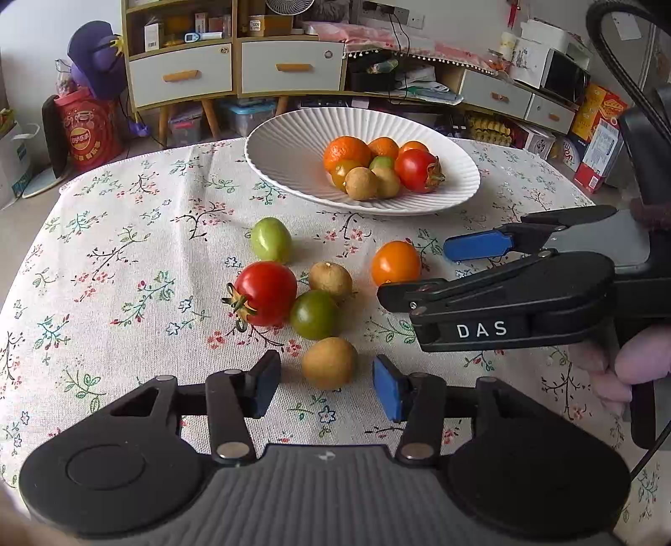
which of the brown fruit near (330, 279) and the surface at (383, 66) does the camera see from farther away The surface at (383, 66).
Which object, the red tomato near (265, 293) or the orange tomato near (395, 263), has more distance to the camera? The orange tomato.
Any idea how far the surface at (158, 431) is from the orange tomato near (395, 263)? 0.159 m.
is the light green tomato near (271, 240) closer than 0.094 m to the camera No.
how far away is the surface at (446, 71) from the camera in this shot 1.048 m.
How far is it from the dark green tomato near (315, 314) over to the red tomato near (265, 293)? 0.028 m.
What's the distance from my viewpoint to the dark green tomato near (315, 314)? 0.163 m.
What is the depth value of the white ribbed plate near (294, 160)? 0.264 m.
